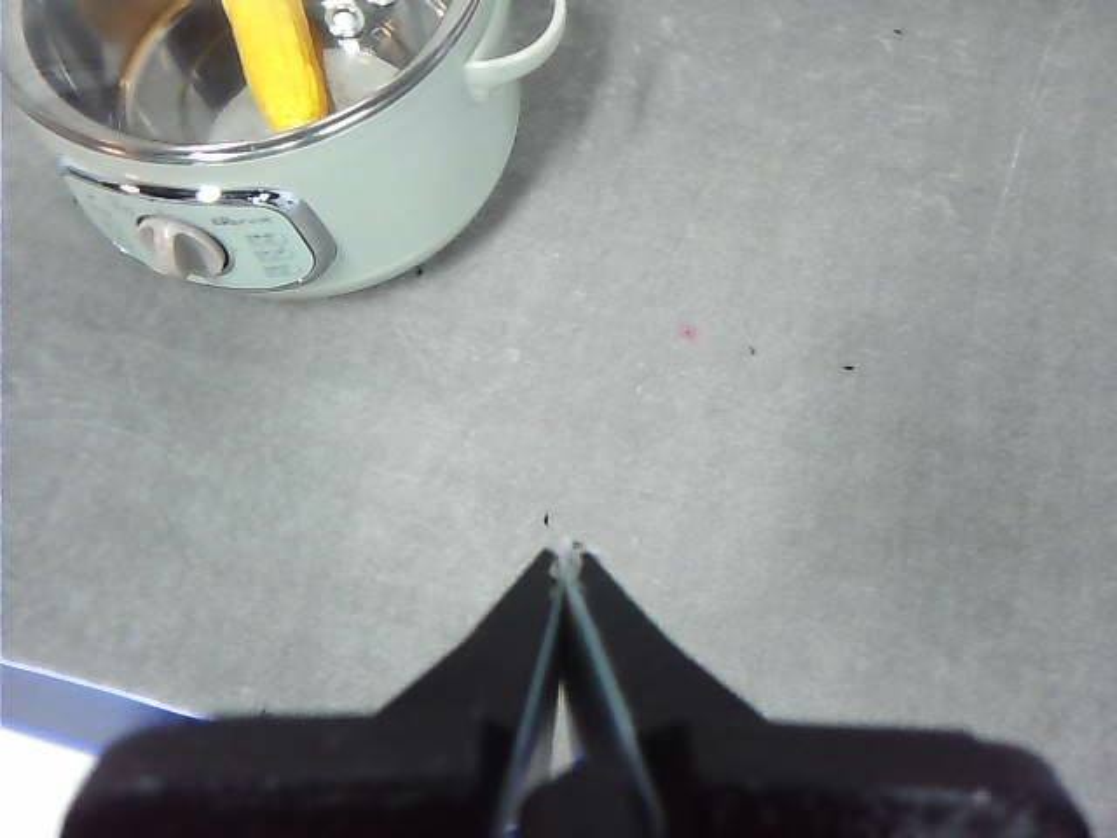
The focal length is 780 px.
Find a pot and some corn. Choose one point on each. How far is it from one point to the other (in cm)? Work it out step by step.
Pot: at (404, 194), depth ≈ 37.7 cm
Corn: at (281, 60), depth ≈ 40.6 cm
Difference across the image ≈ 10.3 cm
Depth difference = 40.6 − 37.7 = 2.9 cm
Total distance = √(difference across the image² + depth difference²) = √(10.3² + 2.9²) = 10.7 cm
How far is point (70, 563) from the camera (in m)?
0.398
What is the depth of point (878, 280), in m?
0.452
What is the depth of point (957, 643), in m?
0.384
